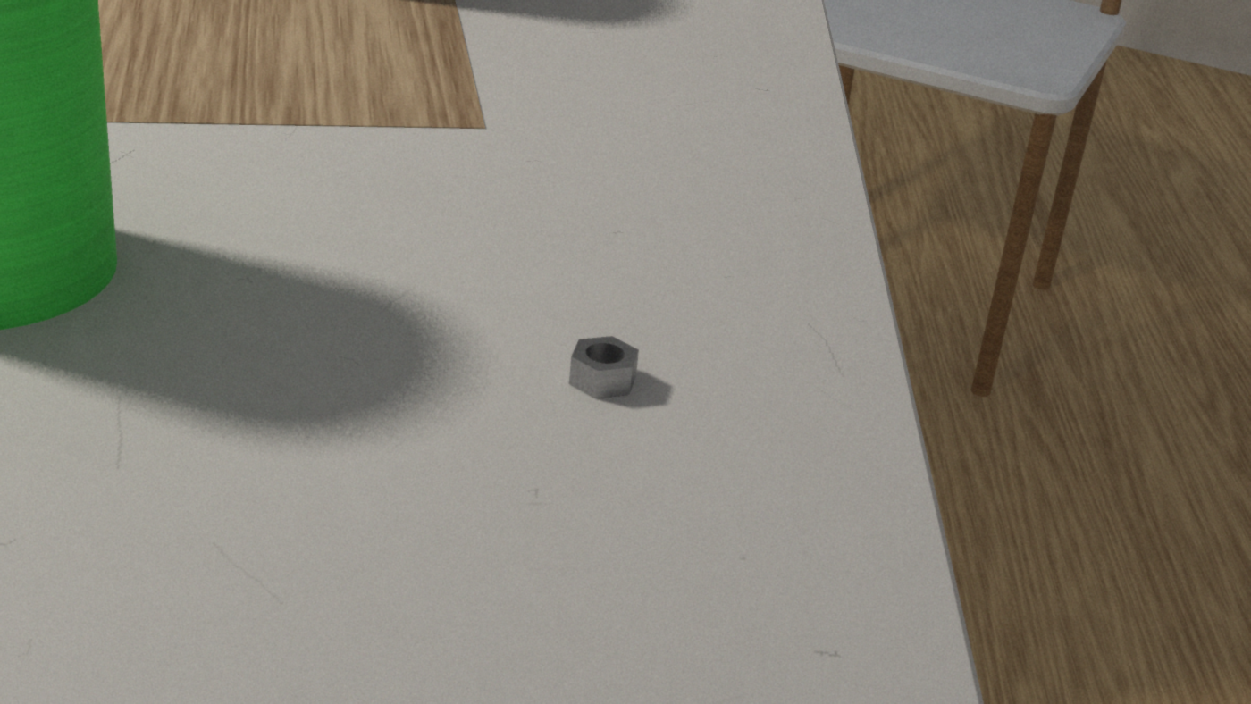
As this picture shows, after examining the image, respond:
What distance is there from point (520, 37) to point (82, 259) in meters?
0.300

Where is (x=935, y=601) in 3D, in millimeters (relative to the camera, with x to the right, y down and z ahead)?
(82, 66, 443)

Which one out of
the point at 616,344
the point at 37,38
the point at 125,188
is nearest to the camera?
the point at 37,38

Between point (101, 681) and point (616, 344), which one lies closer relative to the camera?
point (101, 681)

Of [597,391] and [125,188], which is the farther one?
[125,188]

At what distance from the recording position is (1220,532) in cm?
214.6

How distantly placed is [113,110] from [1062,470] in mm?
1777

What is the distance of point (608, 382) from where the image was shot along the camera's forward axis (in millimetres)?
512

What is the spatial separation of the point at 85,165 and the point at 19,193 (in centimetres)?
2.5

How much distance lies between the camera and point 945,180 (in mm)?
3023

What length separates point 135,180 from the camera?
2.013 feet

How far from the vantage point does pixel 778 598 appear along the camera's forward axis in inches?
17.26

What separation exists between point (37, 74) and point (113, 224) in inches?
2.88

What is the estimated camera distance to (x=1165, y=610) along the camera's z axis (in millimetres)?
1995

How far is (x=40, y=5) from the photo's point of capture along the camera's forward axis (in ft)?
1.569

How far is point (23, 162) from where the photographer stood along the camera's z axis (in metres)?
0.495

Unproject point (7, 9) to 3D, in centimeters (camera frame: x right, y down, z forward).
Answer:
(-17.4, -9.6, 47.1)
